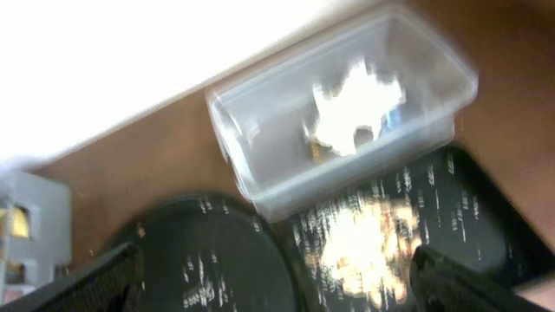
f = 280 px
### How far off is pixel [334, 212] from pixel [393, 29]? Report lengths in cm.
Around 30.0 centimetres, point to point.

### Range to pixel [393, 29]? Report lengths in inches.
Depth: 17.3 inches.

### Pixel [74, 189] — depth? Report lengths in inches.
It's roughly 21.9 inches from the lens.

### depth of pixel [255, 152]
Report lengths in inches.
Depth: 19.1 inches.

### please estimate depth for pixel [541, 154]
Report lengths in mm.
I'd estimate 378 millimetres.

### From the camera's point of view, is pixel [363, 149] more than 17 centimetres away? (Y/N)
Y

